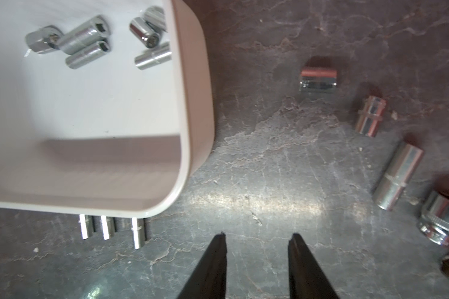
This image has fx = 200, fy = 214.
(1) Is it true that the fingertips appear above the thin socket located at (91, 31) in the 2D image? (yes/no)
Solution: No.
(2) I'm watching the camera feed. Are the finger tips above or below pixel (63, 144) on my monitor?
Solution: Below.
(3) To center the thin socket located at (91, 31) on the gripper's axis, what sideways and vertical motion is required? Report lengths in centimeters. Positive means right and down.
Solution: [-15.0, -8.2]
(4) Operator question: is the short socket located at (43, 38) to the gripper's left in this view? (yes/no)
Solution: Yes.
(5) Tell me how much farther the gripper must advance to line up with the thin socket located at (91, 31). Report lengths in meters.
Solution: 0.141
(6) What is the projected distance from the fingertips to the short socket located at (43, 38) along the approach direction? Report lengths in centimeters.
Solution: 15.7
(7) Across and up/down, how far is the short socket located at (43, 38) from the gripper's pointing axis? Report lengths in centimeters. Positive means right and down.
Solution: [-21.4, -7.5]
